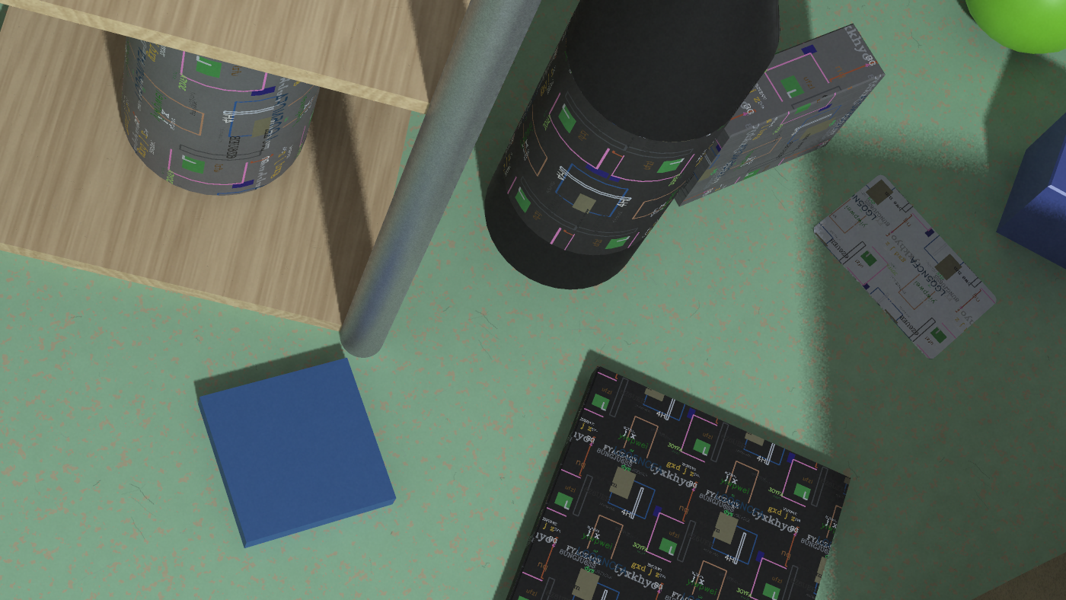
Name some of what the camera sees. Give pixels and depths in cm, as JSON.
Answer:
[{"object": "box", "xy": [789, 110], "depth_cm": 81.6}]

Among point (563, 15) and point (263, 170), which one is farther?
point (563, 15)

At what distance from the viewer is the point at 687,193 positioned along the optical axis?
0.856 meters

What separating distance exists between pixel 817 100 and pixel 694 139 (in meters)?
0.135

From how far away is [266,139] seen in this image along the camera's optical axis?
75.9cm

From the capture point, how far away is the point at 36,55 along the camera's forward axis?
2.655 feet

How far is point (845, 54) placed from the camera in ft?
2.744

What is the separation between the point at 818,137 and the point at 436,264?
20.2cm

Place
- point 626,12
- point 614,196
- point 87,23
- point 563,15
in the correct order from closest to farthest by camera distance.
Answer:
point 87,23 < point 626,12 < point 614,196 < point 563,15

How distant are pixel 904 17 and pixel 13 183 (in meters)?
0.464

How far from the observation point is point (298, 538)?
762mm

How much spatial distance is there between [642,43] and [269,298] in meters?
0.224

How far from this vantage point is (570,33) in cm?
70.5

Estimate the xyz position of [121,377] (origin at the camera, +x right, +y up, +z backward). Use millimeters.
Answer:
(-176, -33, -770)

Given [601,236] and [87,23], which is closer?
[87,23]

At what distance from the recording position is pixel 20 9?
81.6cm

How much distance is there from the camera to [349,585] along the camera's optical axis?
759mm

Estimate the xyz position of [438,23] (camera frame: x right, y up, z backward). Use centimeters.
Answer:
(-3.3, 9.6, -62.5)
